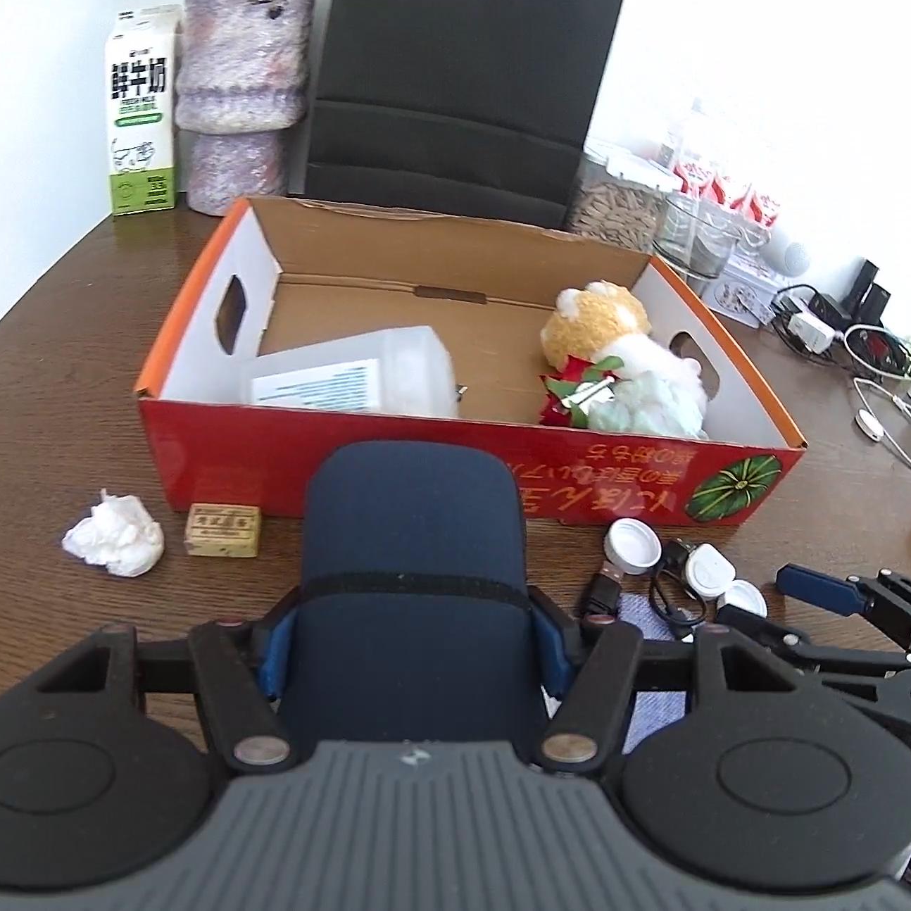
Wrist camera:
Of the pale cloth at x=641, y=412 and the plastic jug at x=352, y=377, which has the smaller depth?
The plastic jug
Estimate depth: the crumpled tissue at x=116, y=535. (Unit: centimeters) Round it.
Approximately 19 centimeters
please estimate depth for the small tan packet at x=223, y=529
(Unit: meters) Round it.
Approximately 0.21 meters
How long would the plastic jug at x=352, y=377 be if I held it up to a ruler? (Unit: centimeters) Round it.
Approximately 9 centimeters
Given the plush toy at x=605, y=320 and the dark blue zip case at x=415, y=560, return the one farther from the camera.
The plush toy
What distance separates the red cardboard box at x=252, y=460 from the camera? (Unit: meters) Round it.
Approximately 0.20 meters
